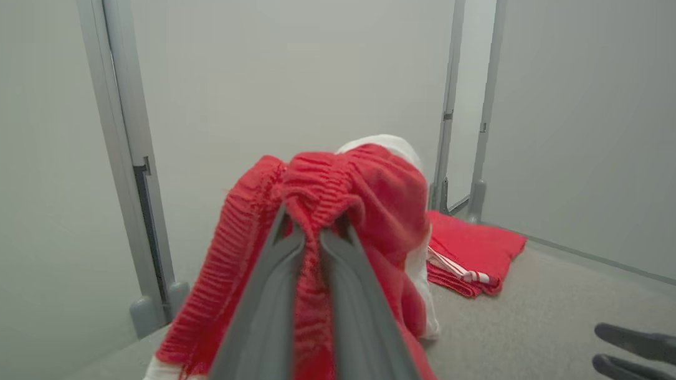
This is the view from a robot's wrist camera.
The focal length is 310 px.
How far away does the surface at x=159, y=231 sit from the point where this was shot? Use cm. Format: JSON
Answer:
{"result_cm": 53.8}
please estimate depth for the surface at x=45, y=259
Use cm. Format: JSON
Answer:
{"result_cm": 42.0}
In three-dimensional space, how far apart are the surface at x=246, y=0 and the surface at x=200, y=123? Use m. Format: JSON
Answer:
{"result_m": 0.239}
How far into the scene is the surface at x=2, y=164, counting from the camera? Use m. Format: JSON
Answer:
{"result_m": 0.357}
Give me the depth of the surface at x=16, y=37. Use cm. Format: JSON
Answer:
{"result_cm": 33.4}
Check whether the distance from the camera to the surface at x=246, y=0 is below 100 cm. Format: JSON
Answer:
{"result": true}
